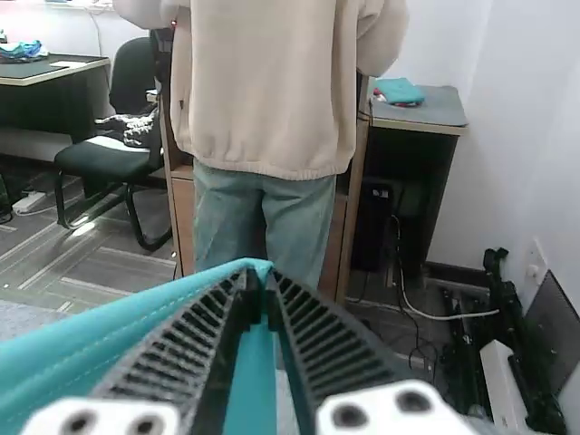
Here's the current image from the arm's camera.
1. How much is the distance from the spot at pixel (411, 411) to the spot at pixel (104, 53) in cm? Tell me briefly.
About 233 centimetres, straight-line.
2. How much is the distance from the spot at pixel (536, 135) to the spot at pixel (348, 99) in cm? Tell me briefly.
About 94 centimetres, straight-line.
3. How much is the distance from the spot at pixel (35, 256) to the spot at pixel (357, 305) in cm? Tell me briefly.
About 139 centimetres, straight-line.
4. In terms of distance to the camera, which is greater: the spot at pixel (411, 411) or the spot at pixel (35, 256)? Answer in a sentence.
The spot at pixel (35, 256) is more distant.
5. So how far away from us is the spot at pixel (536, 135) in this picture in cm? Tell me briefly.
Approximately 137 centimetres.
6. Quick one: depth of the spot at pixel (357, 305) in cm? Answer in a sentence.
The camera is 162 centimetres from the spot at pixel (357, 305).
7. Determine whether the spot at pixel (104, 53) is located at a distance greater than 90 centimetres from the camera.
Yes.
